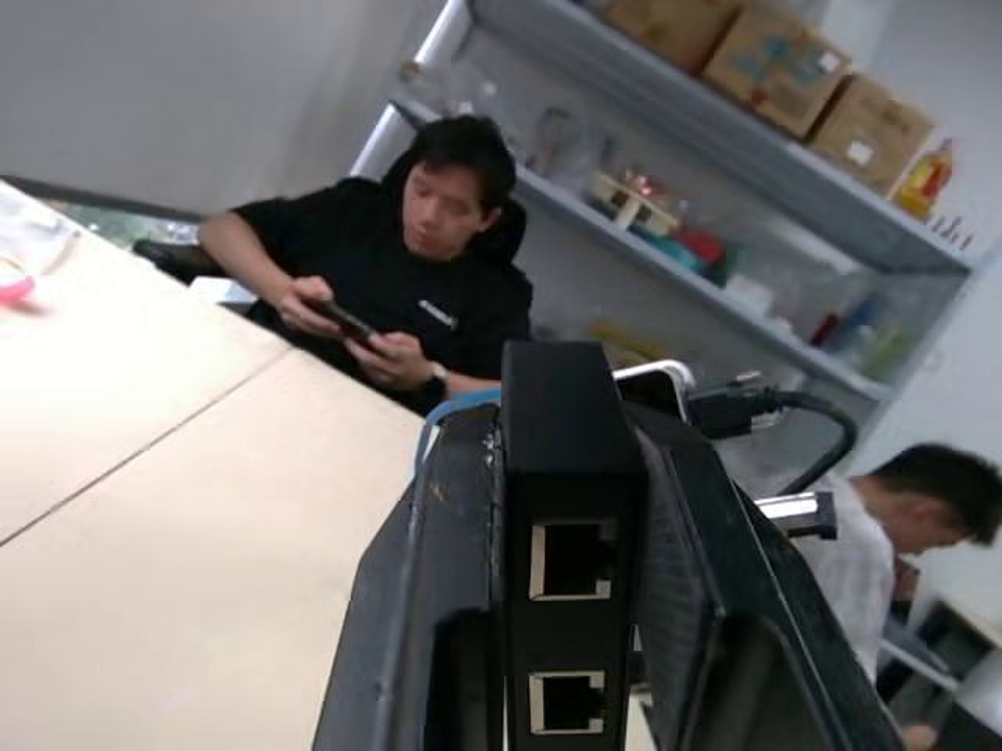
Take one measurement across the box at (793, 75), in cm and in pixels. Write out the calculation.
Actual size ~ 26.8 cm
Edge pixels: (728, 35), (830, 99)
Apparent size = sqrt((830 - 728)**2 + (99 - 35)**2) = 120 px
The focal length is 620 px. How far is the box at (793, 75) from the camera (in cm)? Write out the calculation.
Depth = focal length * actual size / apparent size = 620 * 26.8 / 120 = 138.5 cm
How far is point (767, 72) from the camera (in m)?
1.345
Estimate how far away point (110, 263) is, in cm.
59.8
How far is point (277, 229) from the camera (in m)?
1.083
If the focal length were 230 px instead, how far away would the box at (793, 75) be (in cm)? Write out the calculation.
Depth = focal length * actual size / apparent size = 230 * 26.8 / 120 = 51.4 cm
